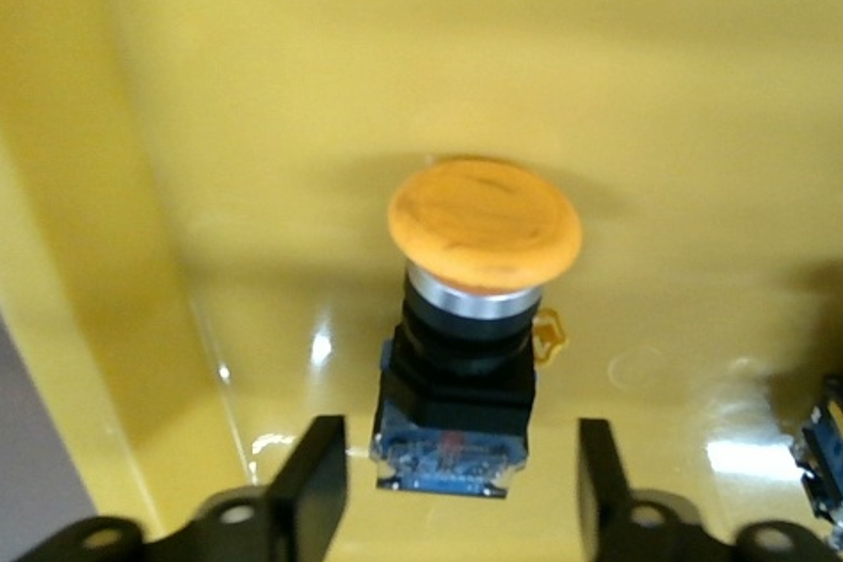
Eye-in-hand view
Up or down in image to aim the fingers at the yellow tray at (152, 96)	up
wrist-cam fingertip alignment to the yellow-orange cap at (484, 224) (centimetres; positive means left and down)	[-0.5, -5.9]
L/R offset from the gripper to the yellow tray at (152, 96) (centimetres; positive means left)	6.6
